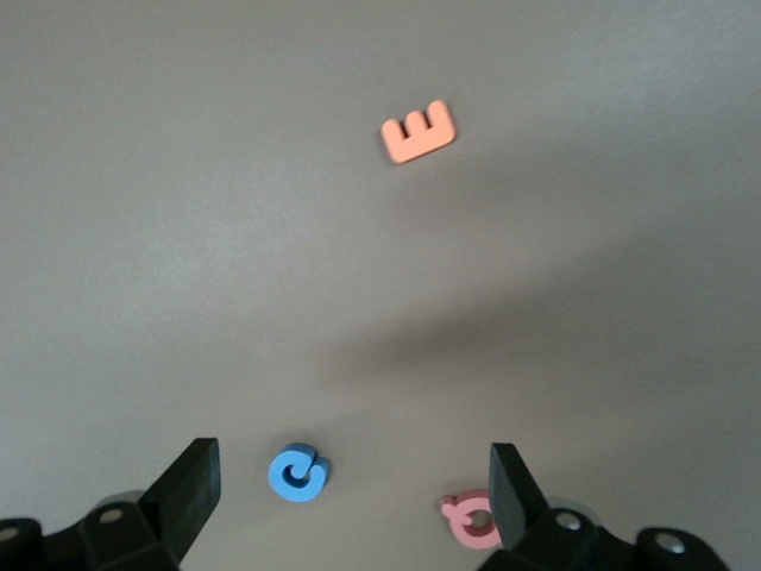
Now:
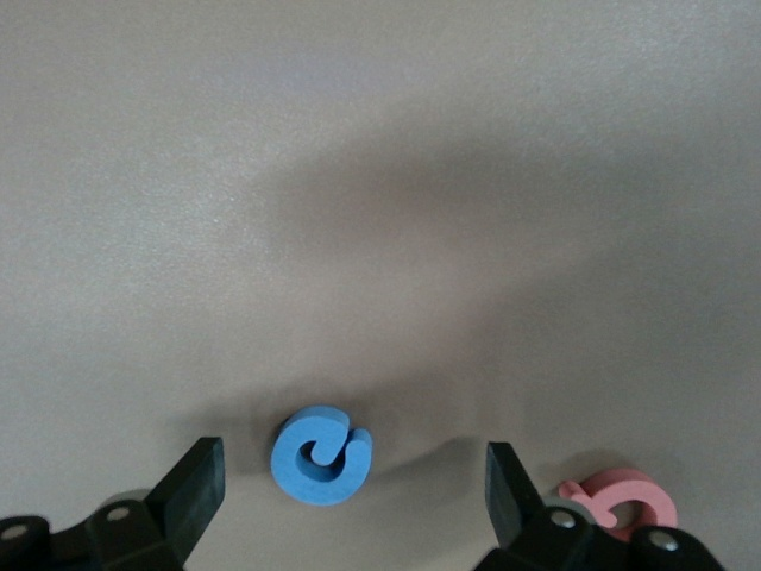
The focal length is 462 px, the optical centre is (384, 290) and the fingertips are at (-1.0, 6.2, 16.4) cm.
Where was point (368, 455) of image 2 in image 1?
[323, 474]
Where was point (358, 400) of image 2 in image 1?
[320, 437]
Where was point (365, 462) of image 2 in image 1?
[322, 478]
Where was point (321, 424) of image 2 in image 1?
[296, 454]
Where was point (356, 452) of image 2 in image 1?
[316, 472]
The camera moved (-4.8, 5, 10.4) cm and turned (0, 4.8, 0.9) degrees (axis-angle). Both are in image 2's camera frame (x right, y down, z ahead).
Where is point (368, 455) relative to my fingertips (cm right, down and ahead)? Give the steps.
In image 1: (323, 474)
Lens distortion: small
With the camera's turn undone = (323, 474) rotated by (0, -4.8, -0.9) degrees = (286, 478)
Shift in x = 286 - 368 = -82 px
Pixels from centre = 286 - 384 = -98 px
Depth = (focal length * move right - pixels from centre * move ahead) / shift = (462 * (-4.8) - (-98) * 10.4) / (-82) = (-2217.6 - (-1019.2)) / (-82) = -1198.4 / (-82) = 14.6 cm
Right of the camera = (x - centre x) * depth / focal length = (368 - 384) * 14.6 / 462 = -0.5 cm
Down from the camera = (y - centre y) * depth / focal length = (455 - 290) * 14.6 / 462 = 5.2 cm
From the fingertips = (right, down, depth) - fingertips = (-0.5, 5.2, 14.6) - (-1.0, 6.2, 16.4) = (0.5, -1.0, -1.8) cm
If I closed now, would that point be between the fingertips? maybe
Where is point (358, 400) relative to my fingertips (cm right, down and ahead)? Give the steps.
In image 1: (320, 437)
Lens distortion: small
With the camera's turn undone = (320, 437) rotated by (0, -4.8, -0.9) degrees = (282, 441)
Shift in x = 282 - 358 = -76 px
Pixels from centre = 282 - 384 = -102 px
Depth = (focal length * move right - pixels from centre * move ahead) / shift = (462 * (-4.8) - (-102) * 10.4) / (-76) = (-2217.6 - (-1060.8)) / (-76) = -1156.8 / (-76) = 15.2 cm
Right of the camera = (x - centre x) * depth / focal length = (358 - 384) * 15.2 / 462 = -0.9 cm
Down from the camera = (y - centre y) * depth / focal length = (400 - 290) * 15.2 / 462 = 3.6 cm
From the fingertips = (right, down, depth) - fingertips = (-0.9, 3.6, 15.2) - (-1.0, 6.2, 16.4) = (0.1, -2.6, -1.2) cm
If I closed now, would that point be between the fingertips? no
